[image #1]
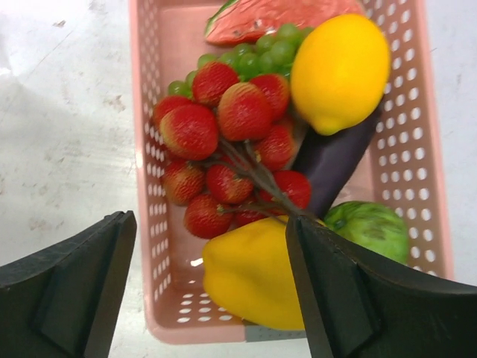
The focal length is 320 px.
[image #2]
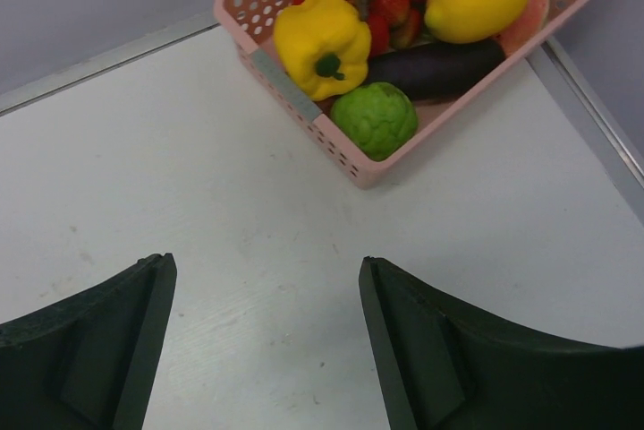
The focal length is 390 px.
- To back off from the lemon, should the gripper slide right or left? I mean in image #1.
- Left
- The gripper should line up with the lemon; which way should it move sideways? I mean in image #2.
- Right
